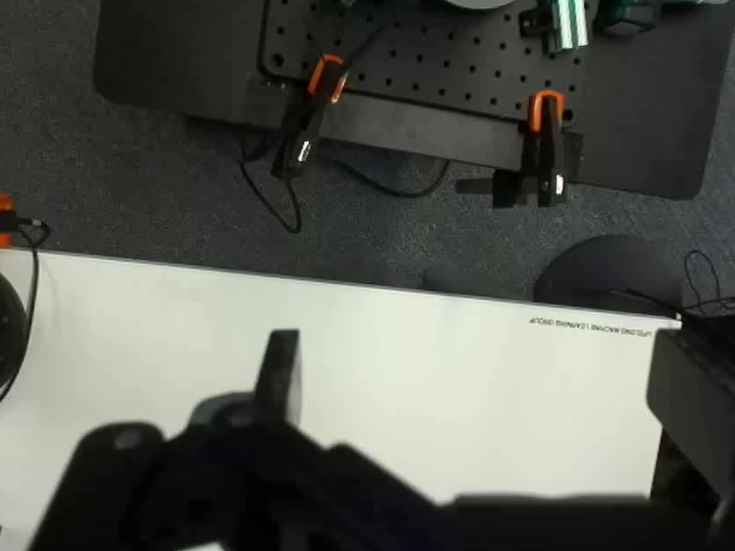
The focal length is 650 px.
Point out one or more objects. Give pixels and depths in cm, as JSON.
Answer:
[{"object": "table", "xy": [160, 302], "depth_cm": 66.7}]

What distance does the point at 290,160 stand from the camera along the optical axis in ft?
1.844

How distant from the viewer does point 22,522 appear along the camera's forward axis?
2.223 feet

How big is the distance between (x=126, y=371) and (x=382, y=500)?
25.18 inches

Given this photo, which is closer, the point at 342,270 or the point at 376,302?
the point at 376,302

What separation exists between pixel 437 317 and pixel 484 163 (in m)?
0.191

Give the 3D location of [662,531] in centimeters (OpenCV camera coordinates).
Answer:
(4.1, 3.5, 9.2)

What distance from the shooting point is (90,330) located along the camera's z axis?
658 millimetres

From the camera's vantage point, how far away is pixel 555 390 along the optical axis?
2.553 feet

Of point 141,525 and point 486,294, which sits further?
point 486,294

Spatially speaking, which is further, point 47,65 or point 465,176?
point 465,176

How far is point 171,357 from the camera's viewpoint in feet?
2.224

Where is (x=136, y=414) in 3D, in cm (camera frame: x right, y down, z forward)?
(-24.4, 14.7, 68.0)

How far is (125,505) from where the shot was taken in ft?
0.300

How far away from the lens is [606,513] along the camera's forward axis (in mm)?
95

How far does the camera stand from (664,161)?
0.678 metres

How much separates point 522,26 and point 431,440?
45.4 centimetres

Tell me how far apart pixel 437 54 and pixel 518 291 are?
3.594 ft
